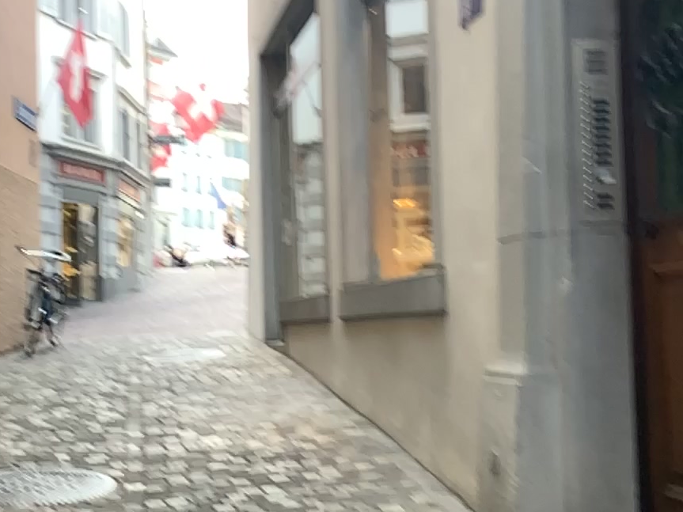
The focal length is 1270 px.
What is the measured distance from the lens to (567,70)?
423 centimetres

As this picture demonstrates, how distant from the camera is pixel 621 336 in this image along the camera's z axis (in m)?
4.21

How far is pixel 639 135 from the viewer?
4157 millimetres

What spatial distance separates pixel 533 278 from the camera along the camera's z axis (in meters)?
4.24

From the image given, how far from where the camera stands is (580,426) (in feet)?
13.5
